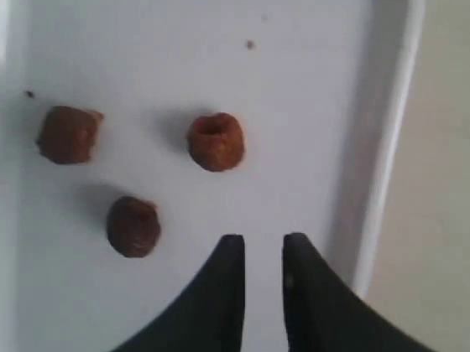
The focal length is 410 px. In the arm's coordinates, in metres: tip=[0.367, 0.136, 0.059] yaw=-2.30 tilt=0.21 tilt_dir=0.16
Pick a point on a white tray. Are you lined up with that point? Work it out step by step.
White tray: pixel (140, 44)
Spot straight below the gripper: (287, 187)
Offset right in the picture ≈ -0.071 m
Offset up in the picture ≈ 0.063 m
Picture right, in the arm's axes = (cos(yaw), sin(yaw)) = (cos(-2.30), sin(-2.30)) = (-0.666, -0.746)
Picture up, in the arm's axes = (-sin(yaw), cos(yaw)) = (0.746, -0.666)
Move = offset right · picture right + offset up · picture up = -0.071 · (-0.666, -0.746) + 0.063 · (0.746, -0.666) = (0.094, 0.011) m
Goal = tip + move = (0.367, 0.136) + (0.094, 0.011) = (0.461, 0.147) m
Length of the move = √(0.094² + 0.011²) = 0.095 m
Lined up (within 0.02 m)? 0.095 ≥ 0.02, so no
